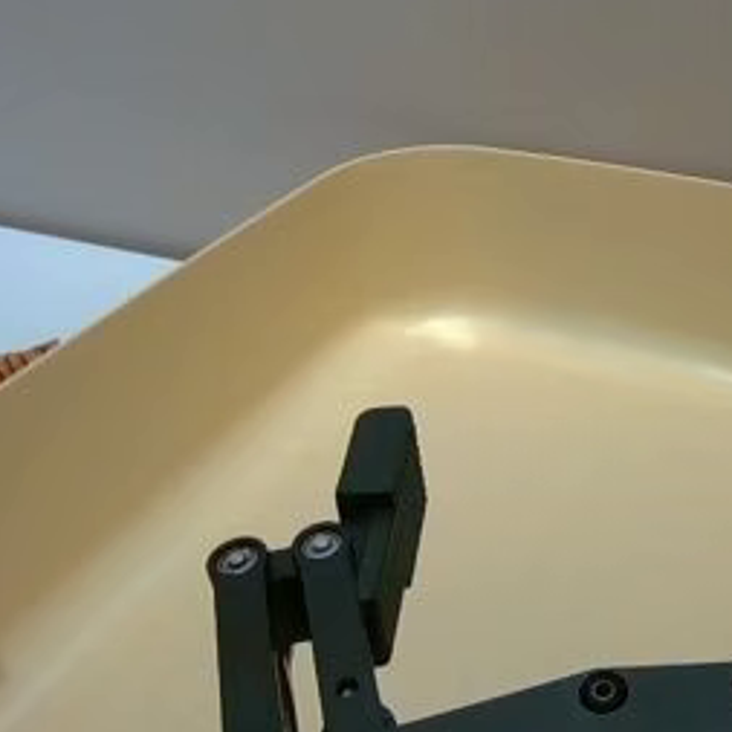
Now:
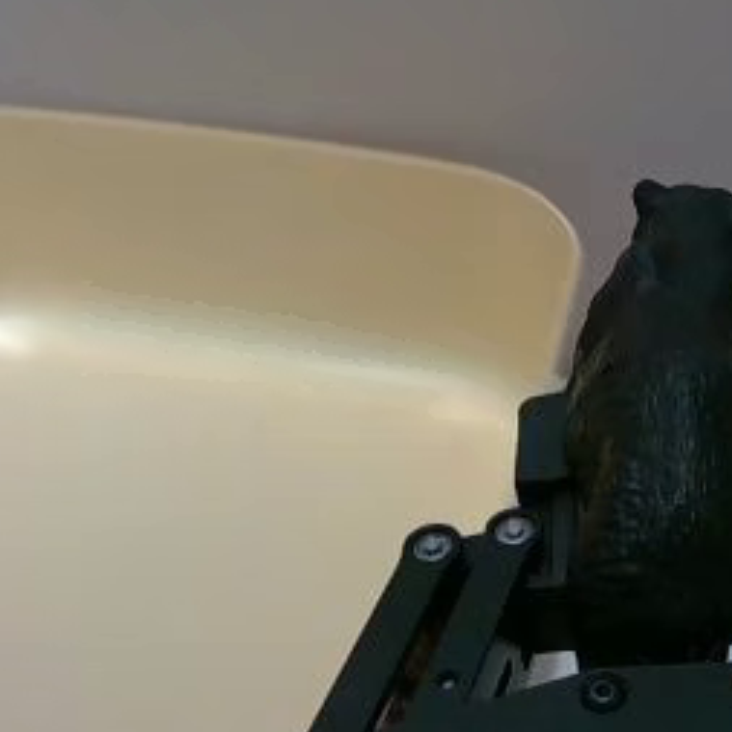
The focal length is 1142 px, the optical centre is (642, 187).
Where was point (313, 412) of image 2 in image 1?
[710, 414]
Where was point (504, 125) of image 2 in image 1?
out of view
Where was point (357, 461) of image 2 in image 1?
out of view
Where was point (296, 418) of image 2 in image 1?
[696, 418]
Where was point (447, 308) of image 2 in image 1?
out of view
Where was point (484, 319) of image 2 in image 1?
out of view
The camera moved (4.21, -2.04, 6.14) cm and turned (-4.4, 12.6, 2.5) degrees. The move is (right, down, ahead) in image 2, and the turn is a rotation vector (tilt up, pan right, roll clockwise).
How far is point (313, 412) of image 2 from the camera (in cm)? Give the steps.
In image 1: (710, 414)
Lens distortion: small
Without the rotation = (710, 414) rotated by (4.4, -12.6, -2.5) degrees = (466, 328)
Disparity in x = 466 − 313 = 153 px
Pixels from centre = 466 − 642 = -176 px
Depth = (focal length × move right − pixels from centre × move ahead) / disparity = (1142 × 4.21 − (-176) × 6.14) / 153 = (4807.82 − (-1080.64)) / 153 = 5888.46 / 153 = 38.5 cm
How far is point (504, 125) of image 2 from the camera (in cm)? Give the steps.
In image 1: out of view, so can't triangulate
Estimated depth ≈ 37.6 cm
